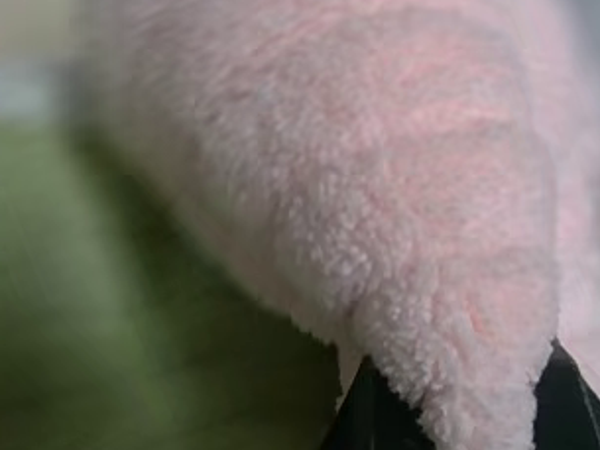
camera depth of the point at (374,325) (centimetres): 7.0
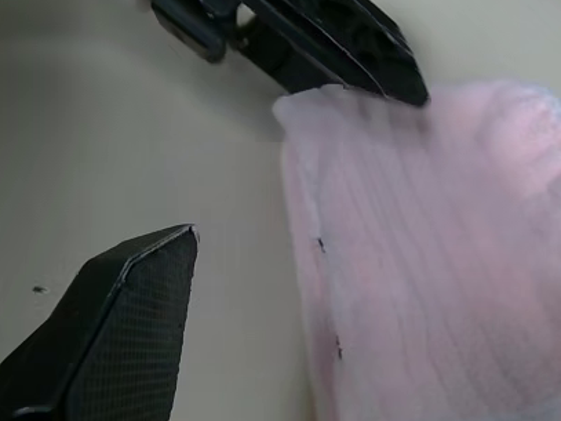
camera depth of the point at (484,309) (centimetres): 17.6
